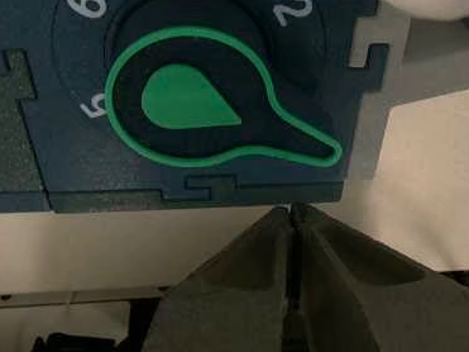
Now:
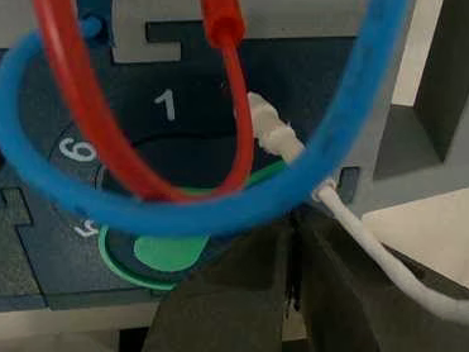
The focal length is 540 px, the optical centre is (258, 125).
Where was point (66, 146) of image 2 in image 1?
out of view
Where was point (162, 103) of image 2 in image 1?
out of view
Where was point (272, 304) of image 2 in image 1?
on the gripper
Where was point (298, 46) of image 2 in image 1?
out of view
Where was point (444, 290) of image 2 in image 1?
on the gripper
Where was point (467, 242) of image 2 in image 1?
out of view
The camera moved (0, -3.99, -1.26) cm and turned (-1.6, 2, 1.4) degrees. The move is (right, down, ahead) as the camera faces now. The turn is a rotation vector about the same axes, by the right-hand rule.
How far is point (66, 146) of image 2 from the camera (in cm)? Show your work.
Same point in image 1: out of view, so can't triangulate
Depth ≈ 14.4 cm
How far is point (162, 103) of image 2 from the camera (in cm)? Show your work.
Same point in image 1: out of view, so can't triangulate
Depth ≈ 13.8 cm
